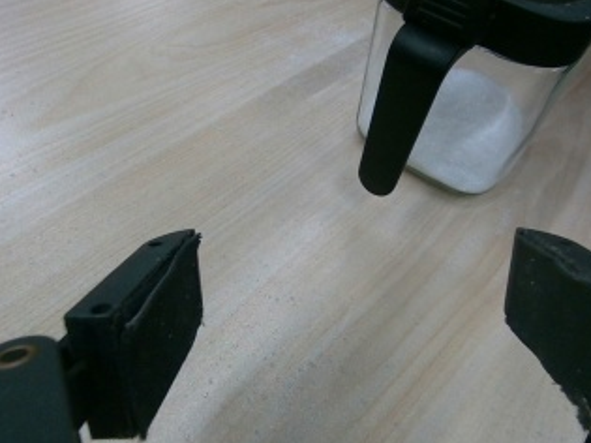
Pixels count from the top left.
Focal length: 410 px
What's the range from the camera to the jar at [469, 109]?
[A] 14.8 centimetres
[B] 66.2 centimetres
[C] 31.3 centimetres

[A]

depth check: pixel [486, 265] beyond pixel [321, 164]?
[A] Yes
[B] No

[B]

Which one is deeper in the image, pixel [272, 104] or pixel [460, 132]?
[A] pixel [460, 132]
[B] pixel [272, 104]

[B]

Distance of pixel [430, 154] from the lens?
[A] 4.8 centimetres
[B] 2.5 centimetres
[C] 9.0 centimetres
[D] 16.9 centimetres

[D]

What's the z-distance of pixel [366, 168] from the camera?
[A] 15.2 centimetres
[B] 21.6 centimetres

[A]

Find the distance between pixel [235, 378] and the camera.
[A] 6.3 centimetres
[B] 13.1 centimetres

[B]

How long would a straight line from the jar at [469, 109] to pixel [460, 132] be?

1.1 centimetres

